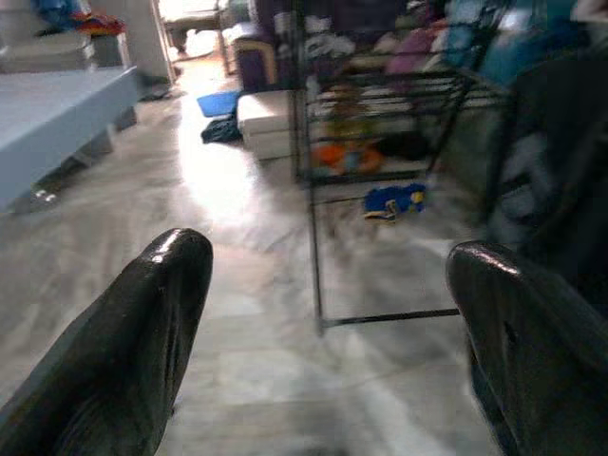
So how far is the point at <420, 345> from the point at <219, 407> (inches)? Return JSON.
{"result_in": 20.0}
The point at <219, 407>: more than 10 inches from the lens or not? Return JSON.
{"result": true}
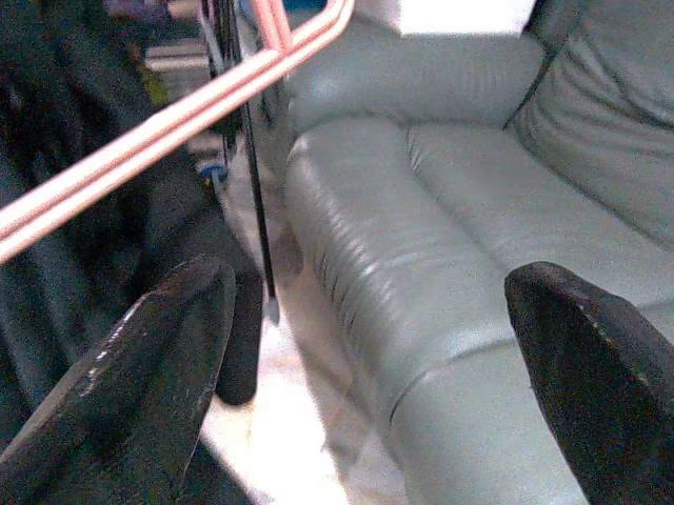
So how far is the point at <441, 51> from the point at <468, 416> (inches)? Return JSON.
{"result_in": 28.8}
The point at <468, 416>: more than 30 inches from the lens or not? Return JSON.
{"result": false}
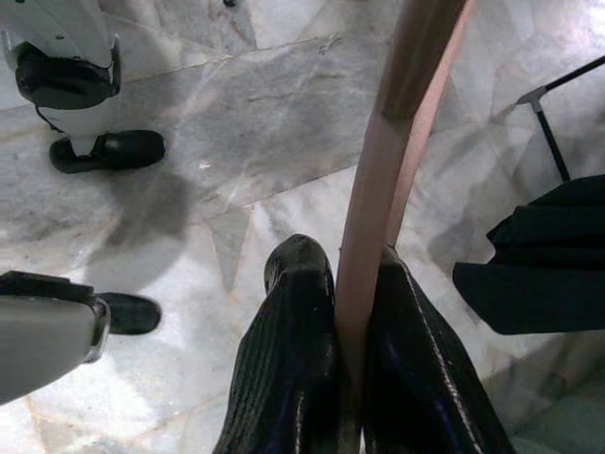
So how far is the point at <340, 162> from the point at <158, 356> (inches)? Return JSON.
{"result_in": 20.7}
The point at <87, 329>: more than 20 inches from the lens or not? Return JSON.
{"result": false}
